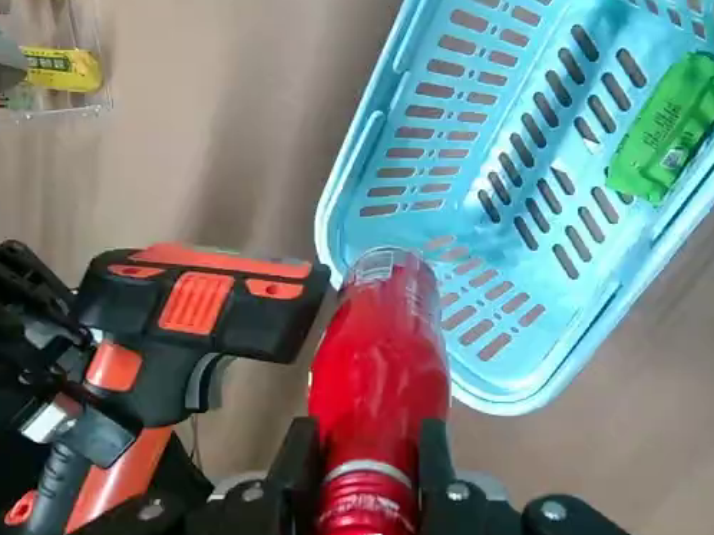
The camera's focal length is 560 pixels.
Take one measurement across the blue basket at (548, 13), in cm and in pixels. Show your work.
Physical size: about 23.3 cm
Edge pixels: (400, 11), (684, 238)
Size in pixels = sqrt((684 - 400)^2 + (238 - 11)^2) = 364 px
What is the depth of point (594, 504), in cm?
55.7
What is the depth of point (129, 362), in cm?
25.3
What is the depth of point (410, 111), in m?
0.432
